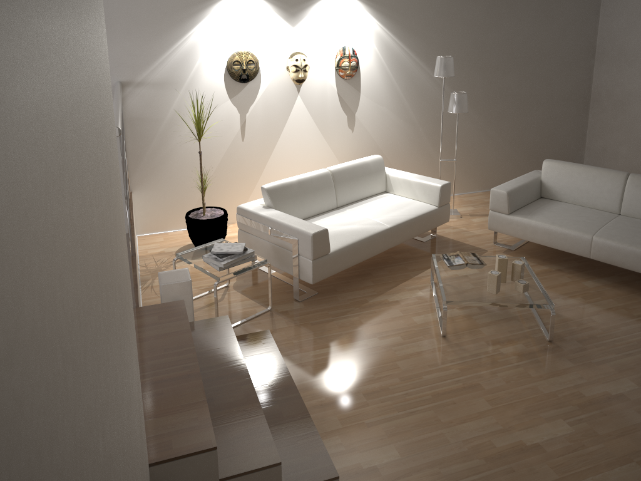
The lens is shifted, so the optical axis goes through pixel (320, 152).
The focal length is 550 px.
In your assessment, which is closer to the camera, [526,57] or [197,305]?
[197,305]

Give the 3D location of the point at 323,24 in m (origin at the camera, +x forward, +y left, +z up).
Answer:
(5.49, -0.03, 1.28)

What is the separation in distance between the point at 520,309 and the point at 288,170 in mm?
2677

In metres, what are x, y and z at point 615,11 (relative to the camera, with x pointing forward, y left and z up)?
(6.39, -3.44, 1.64)

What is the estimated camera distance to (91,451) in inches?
15.6

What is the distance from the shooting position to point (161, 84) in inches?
200

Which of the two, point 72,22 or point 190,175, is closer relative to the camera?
point 72,22

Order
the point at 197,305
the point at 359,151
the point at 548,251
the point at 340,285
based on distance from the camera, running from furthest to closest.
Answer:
the point at 359,151 > the point at 548,251 > the point at 340,285 > the point at 197,305

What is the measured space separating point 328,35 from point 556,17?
2838mm

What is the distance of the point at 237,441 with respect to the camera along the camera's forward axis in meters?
2.31

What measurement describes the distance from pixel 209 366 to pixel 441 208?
9.16ft

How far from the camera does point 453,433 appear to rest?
2.76m

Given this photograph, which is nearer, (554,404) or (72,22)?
(72,22)

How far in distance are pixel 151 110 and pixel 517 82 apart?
413 centimetres

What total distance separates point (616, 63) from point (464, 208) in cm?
255

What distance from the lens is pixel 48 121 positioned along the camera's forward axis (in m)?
0.33

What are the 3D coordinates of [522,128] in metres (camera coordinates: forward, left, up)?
(6.59, -2.43, 0.30)

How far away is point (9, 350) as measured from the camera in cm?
19

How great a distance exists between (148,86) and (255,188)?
1.46m

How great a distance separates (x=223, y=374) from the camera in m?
2.75

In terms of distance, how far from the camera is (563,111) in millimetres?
6744

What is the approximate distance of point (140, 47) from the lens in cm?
496

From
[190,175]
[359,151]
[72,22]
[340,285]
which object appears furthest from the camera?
[359,151]
